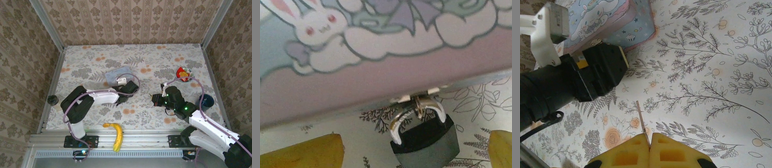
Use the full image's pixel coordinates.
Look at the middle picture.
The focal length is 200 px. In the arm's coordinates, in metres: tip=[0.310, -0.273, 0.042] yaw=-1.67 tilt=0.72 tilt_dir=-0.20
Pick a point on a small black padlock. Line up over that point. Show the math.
Small black padlock: at (425, 147)
Going straight down, the gripper lands at: (414, 140)
Gap right in the image ≈ 0.005 m
Gap up in the image ≈ -0.003 m
Image right, in the arm's axes = (cos(yaw), sin(yaw)) = (cos(-1.67), sin(-1.67)) = (-0.099, -0.995)
Image up, in the arm's axes = (-sin(yaw), cos(yaw)) = (0.995, -0.099)
Move = gap right × image right + gap up × image up = 0.005 × (-0.099, -0.995) + (-0.003) × (0.995, -0.099) = (-0.003, -0.005) m
Target = tip + move = (0.310, -0.273) + (-0.003, -0.005) = (0.307, -0.278) m
Distance to move = √((-0.003)² + (-0.005)²) = 0.006 m
Already lined up (within 0.02 m)? 0.006 < 0.02, so yes
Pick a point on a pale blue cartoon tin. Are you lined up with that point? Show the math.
Pale blue cartoon tin: at (399, 21)
Going straight down, the gripper lands at: (414, 140)
Gap right in the image ≈ -0.008 m
Gap up in the image ≈ 0.036 m
Image right, in the arm's axes = (cos(yaw), sin(yaw)) = (cos(-1.67), sin(-1.67)) = (-0.099, -0.995)
Image up, in the arm's axes = (-sin(yaw), cos(yaw)) = (0.995, -0.099)
Move = gap right × image right + gap up × image up = -0.008 × (-0.099, -0.995) + 0.036 × (0.995, -0.099) = (0.037, 0.004) m
Target = tip + move = (0.310, -0.273) + (0.037, 0.004) = (0.347, -0.269) m
Distance to move = √(0.037² + 0.004²) = 0.037 m
Lined up (within 0.02 m)? 0.037 ≥ 0.02, so no
